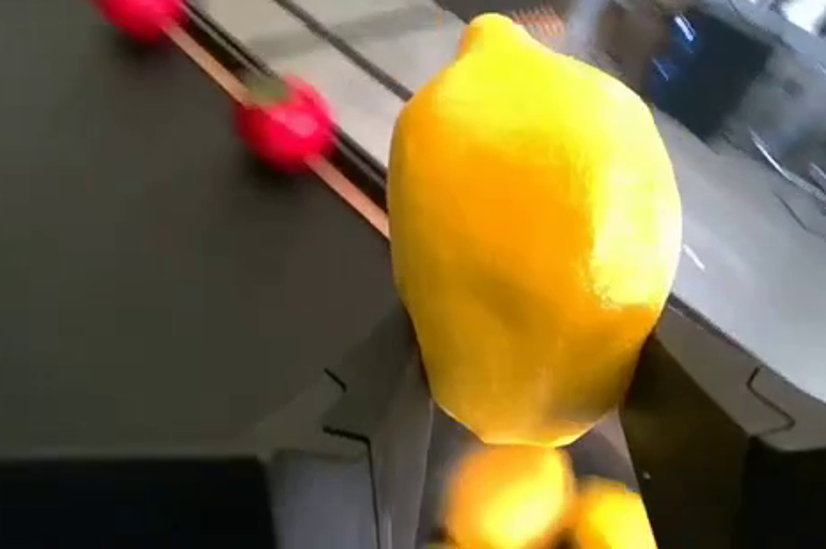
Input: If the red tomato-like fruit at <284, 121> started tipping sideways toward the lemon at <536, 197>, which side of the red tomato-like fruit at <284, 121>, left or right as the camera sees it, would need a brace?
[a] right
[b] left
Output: a
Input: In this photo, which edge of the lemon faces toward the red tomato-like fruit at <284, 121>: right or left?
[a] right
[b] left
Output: b
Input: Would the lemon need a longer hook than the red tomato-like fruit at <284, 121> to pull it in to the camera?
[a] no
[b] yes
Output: a
